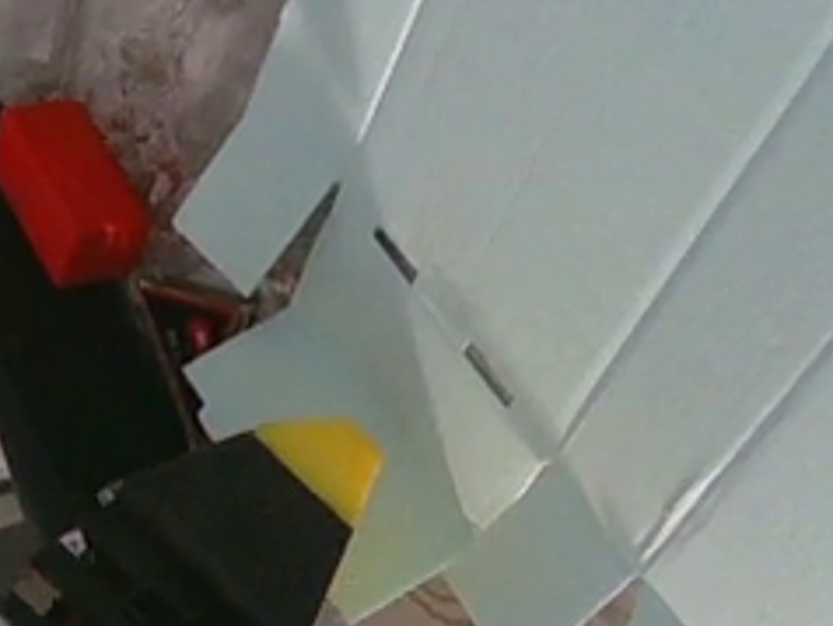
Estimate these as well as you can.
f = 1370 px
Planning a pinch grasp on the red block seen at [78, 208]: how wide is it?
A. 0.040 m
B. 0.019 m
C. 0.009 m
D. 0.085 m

A.

